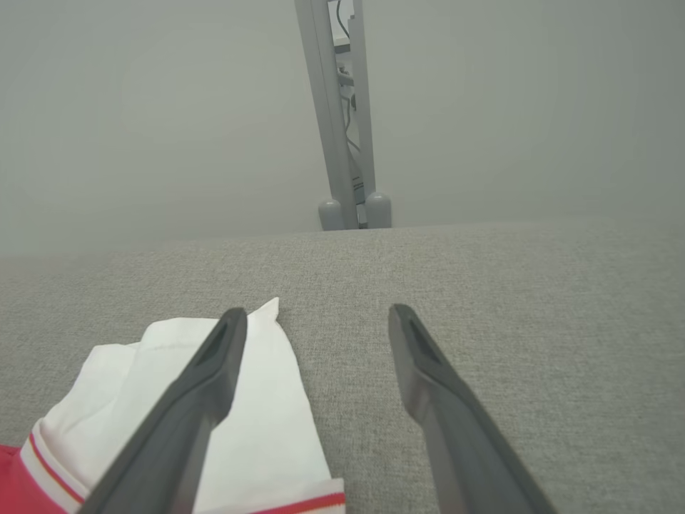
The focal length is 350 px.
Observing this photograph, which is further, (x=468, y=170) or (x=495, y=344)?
(x=468, y=170)

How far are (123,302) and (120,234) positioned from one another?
1.606 feet

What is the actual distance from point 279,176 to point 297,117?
0.301ft

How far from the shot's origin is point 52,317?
23.4 cm

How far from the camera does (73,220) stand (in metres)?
0.632

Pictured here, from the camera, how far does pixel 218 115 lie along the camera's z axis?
1.598 feet

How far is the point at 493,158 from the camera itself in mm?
494

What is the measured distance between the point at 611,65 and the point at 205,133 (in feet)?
1.649

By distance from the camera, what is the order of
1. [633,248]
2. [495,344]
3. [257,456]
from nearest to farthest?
1. [257,456]
2. [495,344]
3. [633,248]

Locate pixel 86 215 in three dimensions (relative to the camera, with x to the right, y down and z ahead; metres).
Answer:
(-0.477, -0.079, 0.620)

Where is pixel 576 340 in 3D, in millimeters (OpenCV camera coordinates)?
(111, 40, 172)

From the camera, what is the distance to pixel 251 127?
0.495 metres

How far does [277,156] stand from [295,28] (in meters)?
0.158

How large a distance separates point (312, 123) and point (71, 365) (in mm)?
401

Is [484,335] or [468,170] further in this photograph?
[468,170]

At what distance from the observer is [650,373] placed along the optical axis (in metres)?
0.155

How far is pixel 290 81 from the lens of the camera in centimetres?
45.5

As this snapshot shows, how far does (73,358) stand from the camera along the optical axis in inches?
7.73

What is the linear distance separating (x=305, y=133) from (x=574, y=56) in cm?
31.9

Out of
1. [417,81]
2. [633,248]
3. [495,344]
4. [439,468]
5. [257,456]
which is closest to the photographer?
[439,468]

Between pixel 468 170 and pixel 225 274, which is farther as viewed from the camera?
pixel 468 170

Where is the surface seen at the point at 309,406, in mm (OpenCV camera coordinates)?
(-14, 64, 145)

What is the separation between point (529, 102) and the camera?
44.8cm
